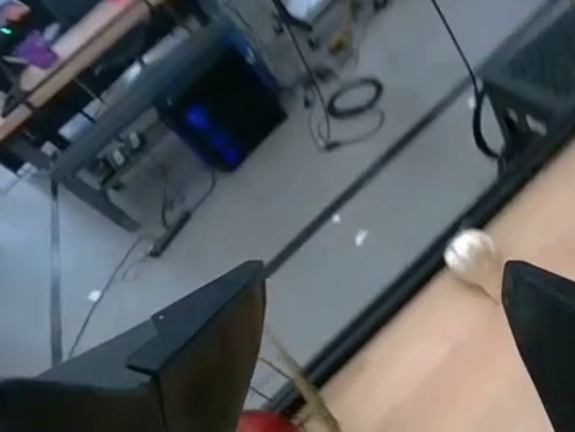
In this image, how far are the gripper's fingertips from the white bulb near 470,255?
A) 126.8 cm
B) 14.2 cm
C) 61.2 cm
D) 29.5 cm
D
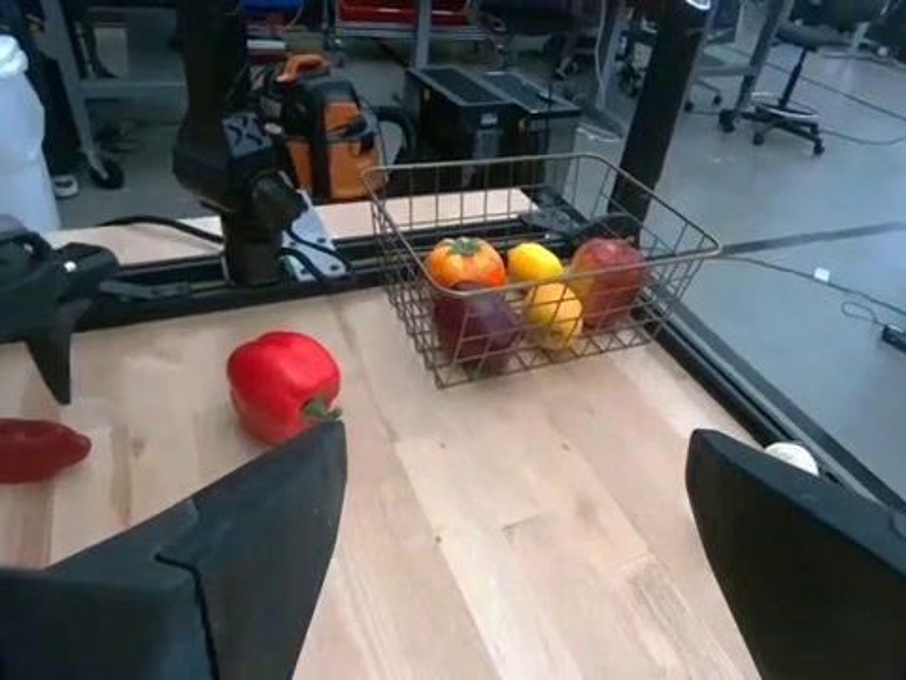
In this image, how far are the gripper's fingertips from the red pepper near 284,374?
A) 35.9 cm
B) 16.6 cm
A
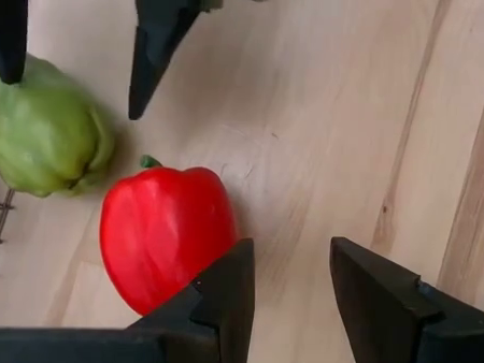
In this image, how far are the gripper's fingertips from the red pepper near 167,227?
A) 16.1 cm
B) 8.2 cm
B
